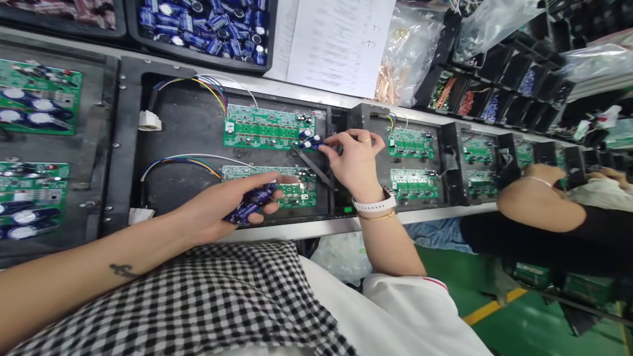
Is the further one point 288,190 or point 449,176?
point 449,176

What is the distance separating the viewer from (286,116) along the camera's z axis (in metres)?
0.333

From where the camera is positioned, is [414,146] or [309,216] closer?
[309,216]

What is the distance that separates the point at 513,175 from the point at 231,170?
85.7cm

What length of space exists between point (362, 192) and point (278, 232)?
0.175m

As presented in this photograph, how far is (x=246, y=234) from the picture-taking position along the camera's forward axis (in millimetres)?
315

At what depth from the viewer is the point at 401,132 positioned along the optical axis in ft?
1.525

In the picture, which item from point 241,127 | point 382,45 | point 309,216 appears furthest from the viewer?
point 382,45

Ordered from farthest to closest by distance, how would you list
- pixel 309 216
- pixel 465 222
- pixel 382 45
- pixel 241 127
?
pixel 465 222, pixel 382 45, pixel 309 216, pixel 241 127

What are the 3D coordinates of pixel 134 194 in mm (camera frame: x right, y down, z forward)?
(-239, 29, 234)

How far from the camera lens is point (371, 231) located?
31.2cm

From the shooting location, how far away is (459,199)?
0.501 metres

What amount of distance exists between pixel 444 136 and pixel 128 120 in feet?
2.137

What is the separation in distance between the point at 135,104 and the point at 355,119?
0.340m

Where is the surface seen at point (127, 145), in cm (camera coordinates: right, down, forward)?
(-21.8, -5.0, 20.2)

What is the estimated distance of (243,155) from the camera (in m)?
0.297

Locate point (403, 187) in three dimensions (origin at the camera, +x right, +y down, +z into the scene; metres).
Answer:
(0.203, 0.030, 0.455)

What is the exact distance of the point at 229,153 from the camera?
0.944 feet

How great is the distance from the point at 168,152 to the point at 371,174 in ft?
0.979

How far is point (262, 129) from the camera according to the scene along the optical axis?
1.026ft

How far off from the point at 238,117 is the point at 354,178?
0.229 meters

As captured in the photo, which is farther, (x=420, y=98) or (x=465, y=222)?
(x=465, y=222)

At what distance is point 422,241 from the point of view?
0.767 meters
